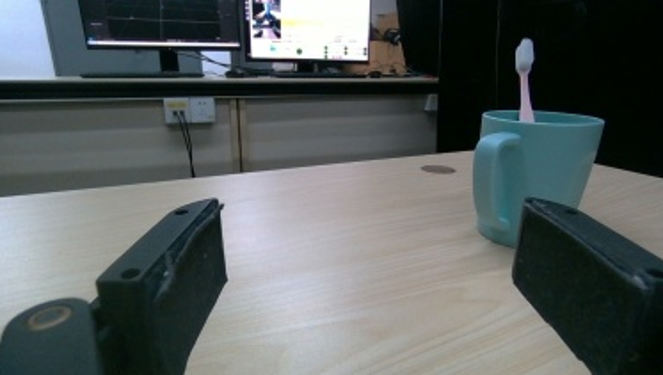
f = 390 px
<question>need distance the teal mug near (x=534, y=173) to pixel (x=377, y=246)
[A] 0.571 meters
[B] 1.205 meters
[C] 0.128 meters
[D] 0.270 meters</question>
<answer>[C]</answer>
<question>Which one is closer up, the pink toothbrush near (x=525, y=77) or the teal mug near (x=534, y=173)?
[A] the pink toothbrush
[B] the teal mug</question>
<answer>[B]</answer>
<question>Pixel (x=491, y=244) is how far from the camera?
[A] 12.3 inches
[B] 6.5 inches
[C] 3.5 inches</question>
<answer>[A]</answer>
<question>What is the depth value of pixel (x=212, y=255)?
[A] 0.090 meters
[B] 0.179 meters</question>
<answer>[A]</answer>
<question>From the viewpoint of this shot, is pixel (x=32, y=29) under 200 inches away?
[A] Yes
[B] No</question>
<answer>[A]</answer>
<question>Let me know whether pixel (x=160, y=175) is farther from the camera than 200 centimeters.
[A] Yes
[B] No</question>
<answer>[B]</answer>
